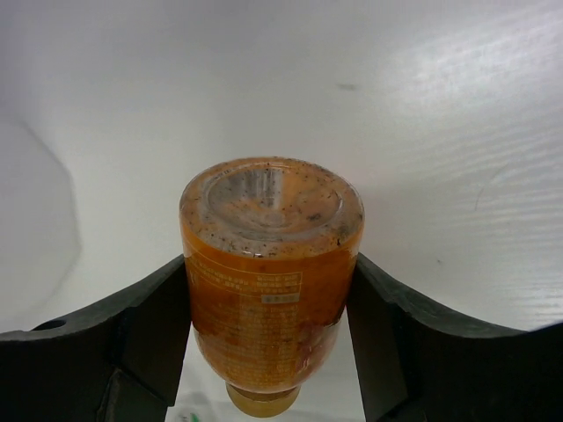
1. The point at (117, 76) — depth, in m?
0.245 m
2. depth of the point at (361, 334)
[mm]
116 mm
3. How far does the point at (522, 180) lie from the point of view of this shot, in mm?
173 mm
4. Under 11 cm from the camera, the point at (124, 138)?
no
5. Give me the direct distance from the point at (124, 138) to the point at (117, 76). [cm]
4.4 cm
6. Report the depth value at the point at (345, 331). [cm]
22.0 cm
